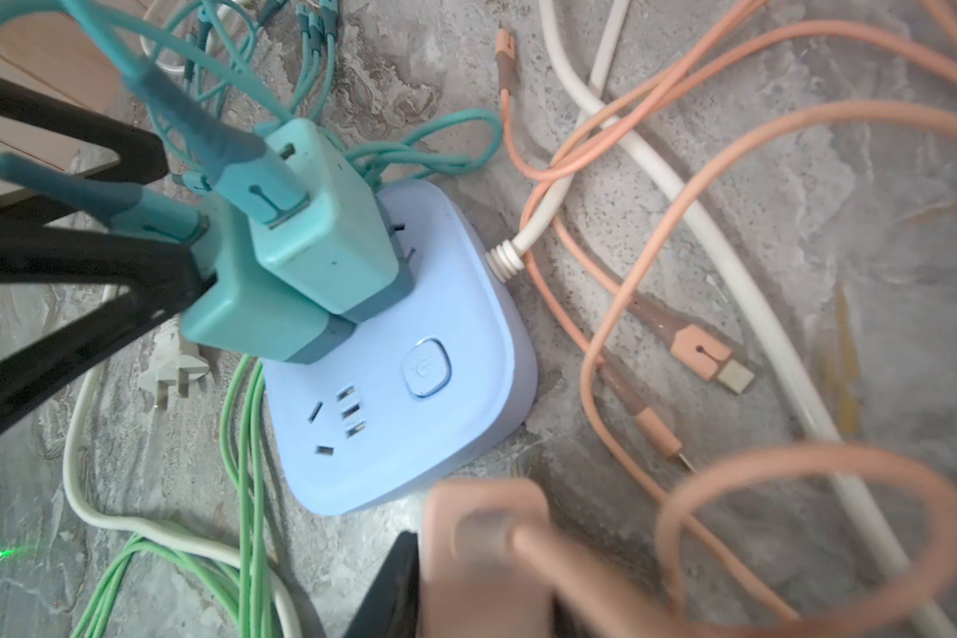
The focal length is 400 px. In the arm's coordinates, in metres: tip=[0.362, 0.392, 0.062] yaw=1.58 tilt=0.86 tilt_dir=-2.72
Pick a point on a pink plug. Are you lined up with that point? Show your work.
Pink plug: pixel (483, 530)
Where the gripper would land if lowered vertically: (465, 551)
Error right in the picture ~ 0.010 m
Error up in the picture ~ 0.007 m
Picture right, in the arm's axes = (cos(yaw), sin(yaw)) = (cos(1.58), sin(1.58)) = (-0.009, 1.000)
Picture up, in the arm's axes = (-sin(yaw), cos(yaw)) = (-1.000, -0.009)
Move = error right * picture right + error up * picture up = 0.010 * (-0.009, 1.000) + 0.007 * (-1.000, -0.009) = (-0.007, 0.010) m
Target = tip + move = (0.362, 0.392) + (-0.007, 0.010) = (0.355, 0.402) m
Distance to move = sqrt((-0.007)**2 + 0.010**2) = 0.012 m
Lined up (within 0.02 m)? 0.012 < 0.02, so yes
